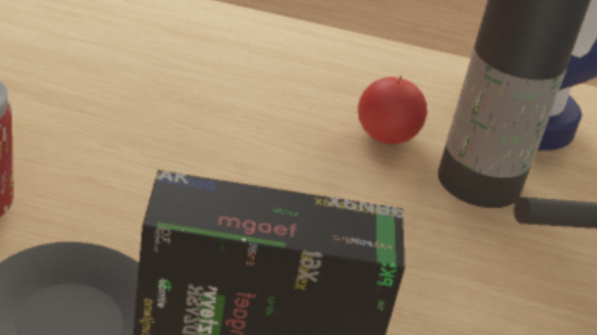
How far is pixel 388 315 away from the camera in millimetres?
664

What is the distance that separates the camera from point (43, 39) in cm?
119.4

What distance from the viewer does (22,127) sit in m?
1.051

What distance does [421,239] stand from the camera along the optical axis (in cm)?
100.8

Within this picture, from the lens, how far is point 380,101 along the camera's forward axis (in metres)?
1.086

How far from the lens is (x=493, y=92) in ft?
3.243

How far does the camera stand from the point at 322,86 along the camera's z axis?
1.200 m
